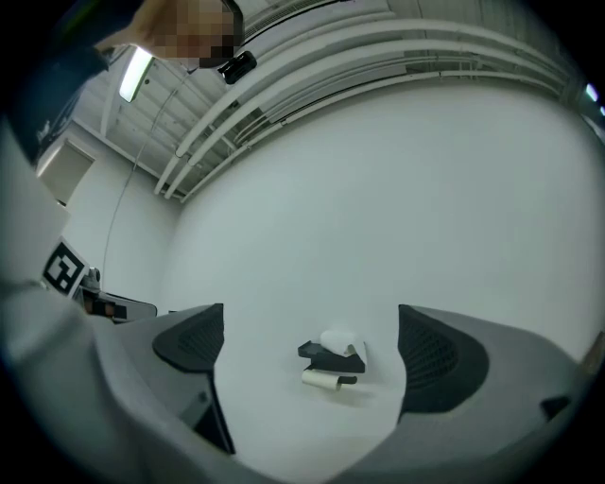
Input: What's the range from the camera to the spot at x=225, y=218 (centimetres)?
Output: about 94.5 centimetres
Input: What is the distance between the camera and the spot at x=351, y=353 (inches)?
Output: about 10.3 inches
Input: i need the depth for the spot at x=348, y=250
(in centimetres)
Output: about 45.9 centimetres
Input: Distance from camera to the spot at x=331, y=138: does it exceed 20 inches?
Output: yes
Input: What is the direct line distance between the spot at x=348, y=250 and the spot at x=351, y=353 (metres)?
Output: about 0.296 metres
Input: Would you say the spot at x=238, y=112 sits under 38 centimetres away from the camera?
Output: no
